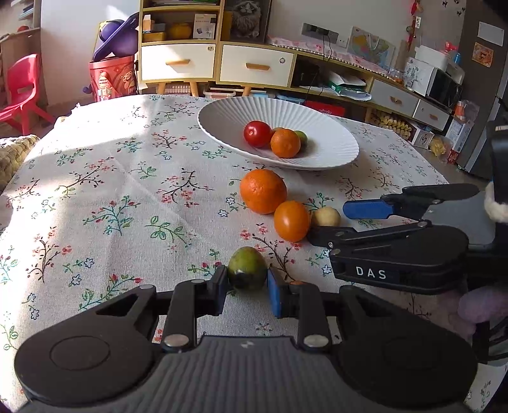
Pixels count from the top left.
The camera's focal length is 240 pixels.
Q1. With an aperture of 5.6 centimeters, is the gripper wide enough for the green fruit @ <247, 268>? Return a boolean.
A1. True

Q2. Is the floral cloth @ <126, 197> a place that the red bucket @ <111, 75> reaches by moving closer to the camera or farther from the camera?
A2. Closer.

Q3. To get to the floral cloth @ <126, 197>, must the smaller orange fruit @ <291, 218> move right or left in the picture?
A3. Left.

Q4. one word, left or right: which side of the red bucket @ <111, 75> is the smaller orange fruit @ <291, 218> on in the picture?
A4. Right.

